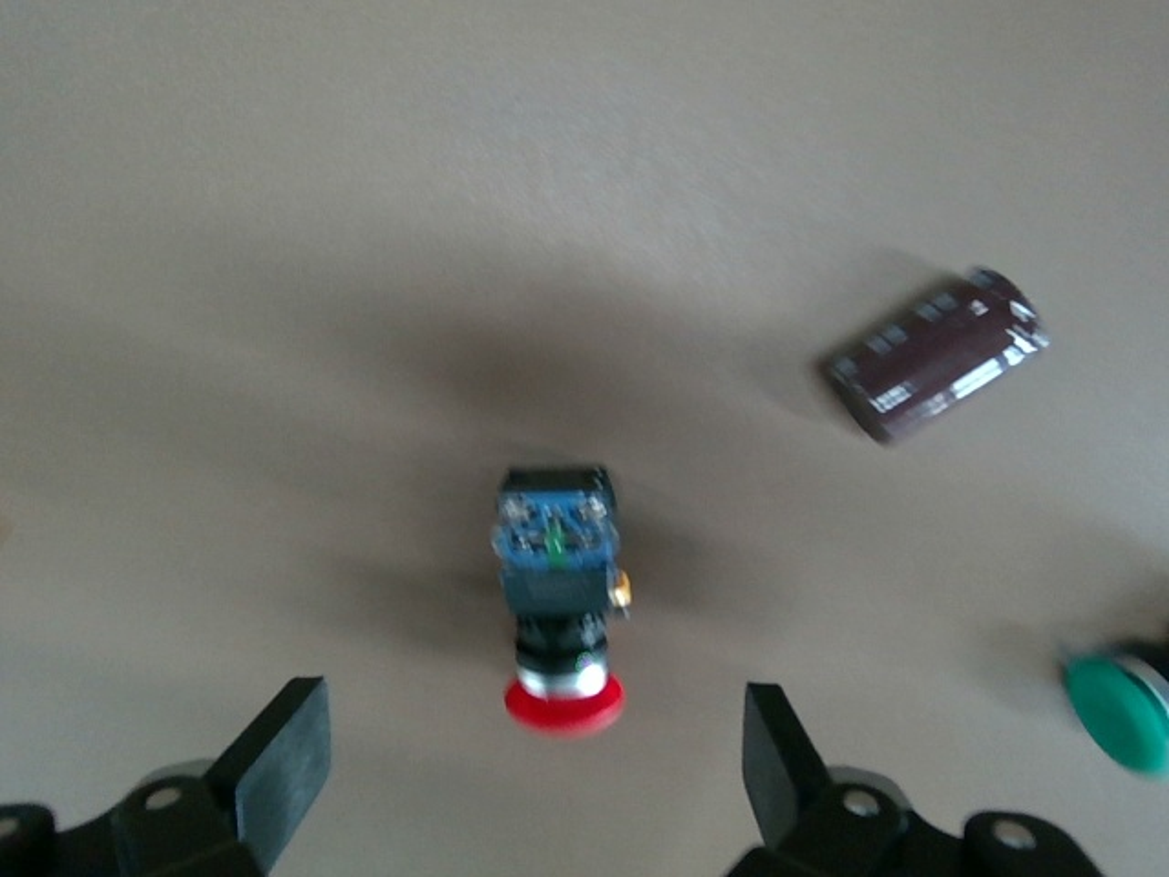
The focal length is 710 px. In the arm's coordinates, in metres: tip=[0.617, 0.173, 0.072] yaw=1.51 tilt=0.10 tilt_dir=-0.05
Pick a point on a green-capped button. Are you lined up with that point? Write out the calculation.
Green-capped button: pixel (1122, 711)
Where the gripper would land: (550, 609)
Offset right in the image ≈ 0.186 m
Offset up in the image ≈ -0.046 m
Image right, in the arm's axes = (cos(yaw), sin(yaw)) = (cos(1.51), sin(1.51)) = (0.061, 0.998)
Image up, in the arm's axes = (-sin(yaw), cos(yaw)) = (-0.998, 0.061)
Move = offset right * image right + offset up * image up = 0.186 * (0.061, 0.998) + (-0.046) * (-0.998, 0.061) = (0.057, 0.183) m
Goal = tip + move = (0.617, 0.173) + (0.057, 0.183) = (0.674, 0.356) m
Length of the move = sqrt(0.057^2 + 0.183^2) = 0.192 m
Lined up (within 0.02 m)? 0.192 >= 0.02, so no
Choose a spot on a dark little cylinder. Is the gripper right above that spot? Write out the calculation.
Dark little cylinder: pixel (972, 329)
Where the gripper would land: (550, 609)
Offset right in the image ≈ 0.119 m
Offset up in the image ≈ 0.079 m
Image right, in the arm's axes = (cos(yaw), sin(yaw)) = (cos(1.51), sin(1.51)) = (0.061, 0.998)
Image up, in the arm's axes = (-sin(yaw), cos(yaw)) = (-0.998, 0.061)
Move = offset right * image right + offset up * image up = 0.119 * (0.061, 0.998) + 0.079 * (-0.998, 0.061) = (-0.072, 0.124) m
Goal = tip + move = (0.617, 0.173) + (-0.072, 0.124) = (0.545, 0.297) m
Length of the move = sqrt((-0.072)^2 + 0.124^2) = 0.143 m
Lined up (within 0.02 m)? 0.143 >= 0.02, so no
